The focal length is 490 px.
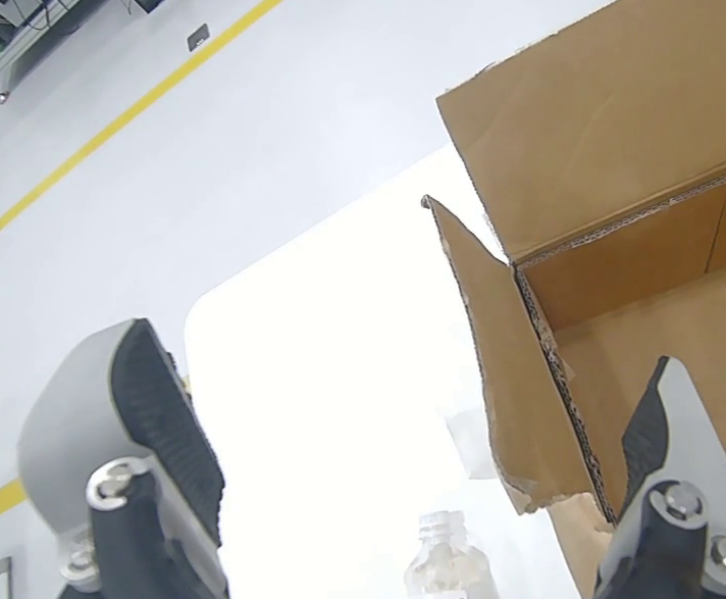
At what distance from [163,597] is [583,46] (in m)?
0.317

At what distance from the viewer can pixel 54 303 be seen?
2067mm

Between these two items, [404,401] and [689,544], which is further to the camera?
[404,401]

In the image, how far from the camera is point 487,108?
29.4cm

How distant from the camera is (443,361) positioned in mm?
508

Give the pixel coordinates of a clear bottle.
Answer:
(452, 580)

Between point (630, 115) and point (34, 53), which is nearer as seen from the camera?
point (630, 115)

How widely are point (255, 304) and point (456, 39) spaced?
130.3cm

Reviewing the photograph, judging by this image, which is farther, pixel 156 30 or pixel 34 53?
pixel 34 53

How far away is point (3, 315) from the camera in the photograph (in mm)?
2224

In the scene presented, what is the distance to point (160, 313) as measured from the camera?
1735 millimetres

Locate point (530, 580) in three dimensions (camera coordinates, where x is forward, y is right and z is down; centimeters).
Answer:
(39.4, 14.6, 24.5)

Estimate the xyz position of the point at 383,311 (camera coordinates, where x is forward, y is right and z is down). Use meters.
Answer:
(0.565, 0.025, 0.014)

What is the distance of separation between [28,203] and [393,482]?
8.813ft

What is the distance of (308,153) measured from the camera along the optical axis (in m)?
1.686

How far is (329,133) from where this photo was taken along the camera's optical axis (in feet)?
5.486

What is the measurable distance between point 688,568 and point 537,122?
272mm

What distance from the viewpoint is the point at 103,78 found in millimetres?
2593
